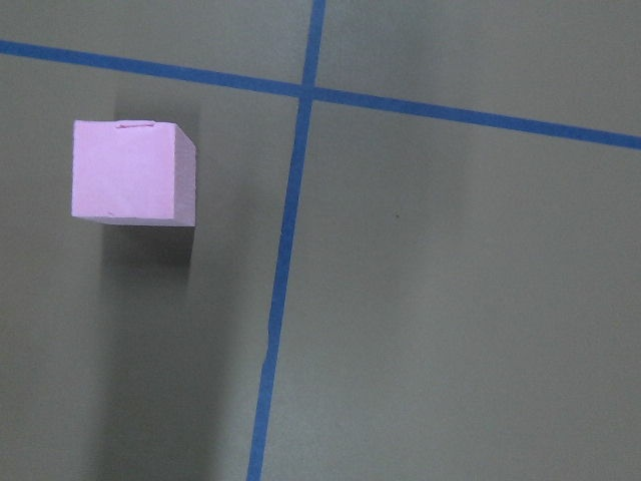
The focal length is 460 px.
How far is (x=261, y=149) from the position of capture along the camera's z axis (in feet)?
1.229

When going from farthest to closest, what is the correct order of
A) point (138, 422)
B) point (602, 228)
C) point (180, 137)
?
point (602, 228), point (138, 422), point (180, 137)

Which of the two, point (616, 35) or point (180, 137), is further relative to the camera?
point (616, 35)

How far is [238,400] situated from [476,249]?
226mm

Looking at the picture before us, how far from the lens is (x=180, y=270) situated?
0.365 m

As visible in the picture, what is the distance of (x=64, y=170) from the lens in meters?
0.366

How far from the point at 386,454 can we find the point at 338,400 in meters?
0.057

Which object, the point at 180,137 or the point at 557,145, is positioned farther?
the point at 557,145

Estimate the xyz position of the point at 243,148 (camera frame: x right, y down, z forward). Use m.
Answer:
(-0.062, -0.073, 0.374)

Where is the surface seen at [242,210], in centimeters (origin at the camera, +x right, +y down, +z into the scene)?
(-6.2, -2.2, 37.1)

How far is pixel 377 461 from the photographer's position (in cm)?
36.4

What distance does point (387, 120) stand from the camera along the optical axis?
0.382 m

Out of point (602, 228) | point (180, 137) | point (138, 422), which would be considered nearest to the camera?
point (180, 137)

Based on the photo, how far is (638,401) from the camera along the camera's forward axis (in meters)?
0.378

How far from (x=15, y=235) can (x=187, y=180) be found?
15.0cm

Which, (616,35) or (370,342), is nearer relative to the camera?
(370,342)

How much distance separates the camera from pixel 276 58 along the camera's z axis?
0.381 metres

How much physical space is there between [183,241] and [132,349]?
9.2 centimetres

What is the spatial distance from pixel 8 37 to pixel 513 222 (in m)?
0.437

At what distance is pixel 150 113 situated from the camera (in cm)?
37.2

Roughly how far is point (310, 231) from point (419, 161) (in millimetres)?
107

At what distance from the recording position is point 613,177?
1.277ft

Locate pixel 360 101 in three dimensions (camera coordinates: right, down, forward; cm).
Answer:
(3.2, -11.3, 38.1)
